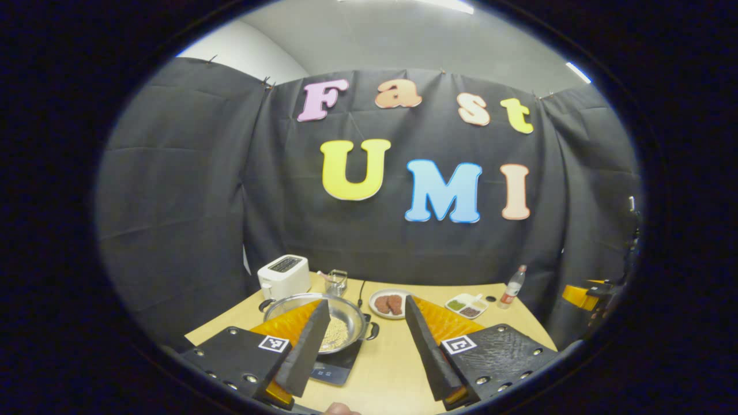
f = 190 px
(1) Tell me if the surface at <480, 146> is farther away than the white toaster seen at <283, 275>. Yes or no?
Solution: yes
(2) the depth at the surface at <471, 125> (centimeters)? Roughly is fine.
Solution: Close to 74 cm.
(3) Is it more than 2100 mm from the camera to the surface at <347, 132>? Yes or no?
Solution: no
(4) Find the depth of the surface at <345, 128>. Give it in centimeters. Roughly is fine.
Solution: The surface at <345, 128> sits about 87 cm away.
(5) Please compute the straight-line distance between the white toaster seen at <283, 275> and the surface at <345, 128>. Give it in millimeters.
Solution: Around 829 mm.
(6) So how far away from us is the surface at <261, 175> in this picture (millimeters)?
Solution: Roughly 949 mm.
